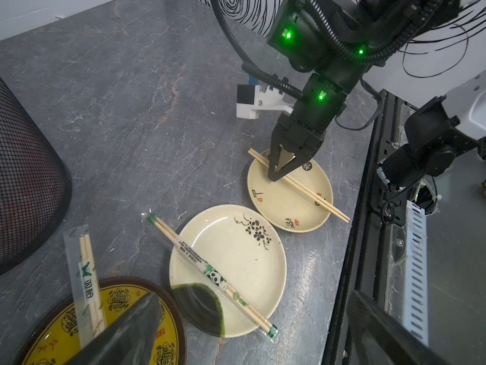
the yellow plate at column 53, row 345 gripper-relative location = left 197 mm, down 135 mm, forward 50 mm
